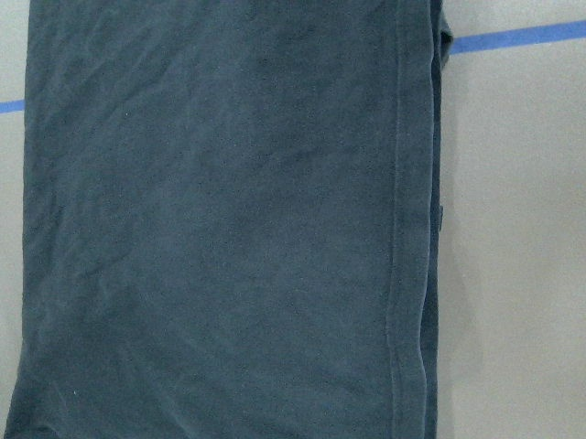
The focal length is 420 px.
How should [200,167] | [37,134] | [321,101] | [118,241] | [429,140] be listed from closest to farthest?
[429,140]
[321,101]
[200,167]
[118,241]
[37,134]

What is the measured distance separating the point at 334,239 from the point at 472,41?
14.9 centimetres

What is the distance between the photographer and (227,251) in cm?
30.8

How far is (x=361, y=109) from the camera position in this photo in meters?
0.275

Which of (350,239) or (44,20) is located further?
(44,20)

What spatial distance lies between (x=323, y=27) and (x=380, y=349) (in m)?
0.214

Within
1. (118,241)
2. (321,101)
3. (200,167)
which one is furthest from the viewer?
(118,241)

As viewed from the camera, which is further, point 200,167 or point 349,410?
point 200,167

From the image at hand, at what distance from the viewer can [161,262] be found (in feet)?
1.077

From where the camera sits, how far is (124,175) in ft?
1.118

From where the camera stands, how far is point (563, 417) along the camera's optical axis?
0.805 ft

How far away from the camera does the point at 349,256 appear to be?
0.907 feet

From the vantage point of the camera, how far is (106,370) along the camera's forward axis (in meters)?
0.345

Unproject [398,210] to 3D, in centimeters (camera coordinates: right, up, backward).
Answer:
(6.6, 0.5, -26.8)

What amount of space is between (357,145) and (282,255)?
0.295ft

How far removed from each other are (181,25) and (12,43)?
18.2 cm

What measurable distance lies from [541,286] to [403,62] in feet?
0.520

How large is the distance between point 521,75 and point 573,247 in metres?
0.105

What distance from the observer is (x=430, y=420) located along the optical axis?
26.8 centimetres

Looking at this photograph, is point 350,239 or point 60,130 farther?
point 60,130

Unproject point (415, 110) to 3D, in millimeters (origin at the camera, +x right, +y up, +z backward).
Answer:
(75, 67, -264)

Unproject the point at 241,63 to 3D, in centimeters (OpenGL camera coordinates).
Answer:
(-3.8, 11.1, -30.4)

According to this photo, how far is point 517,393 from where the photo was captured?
25.3 cm
